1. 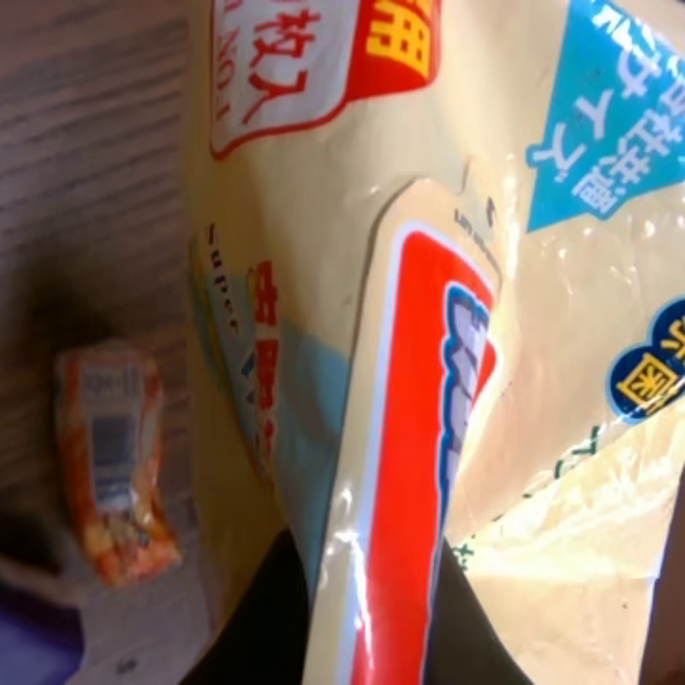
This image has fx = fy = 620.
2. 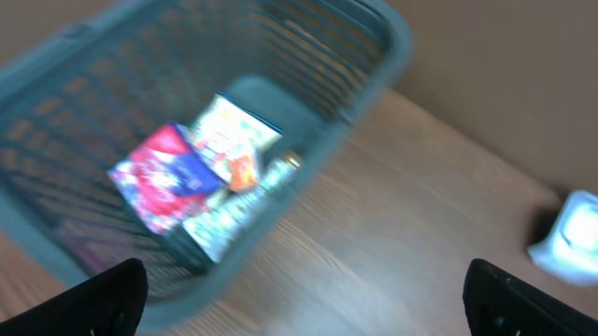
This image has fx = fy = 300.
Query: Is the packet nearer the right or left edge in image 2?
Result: left
